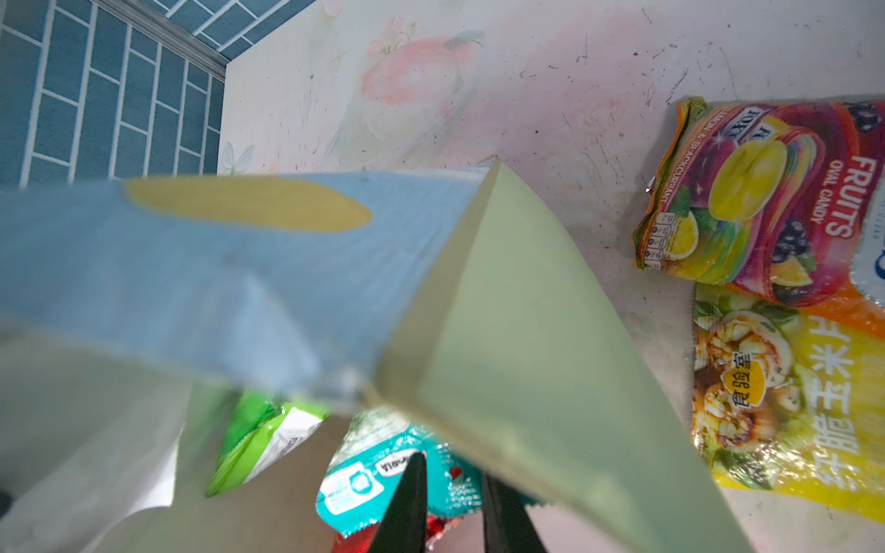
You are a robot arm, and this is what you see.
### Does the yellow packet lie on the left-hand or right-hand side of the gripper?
right

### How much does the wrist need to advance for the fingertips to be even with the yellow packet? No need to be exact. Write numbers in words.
seven centimetres

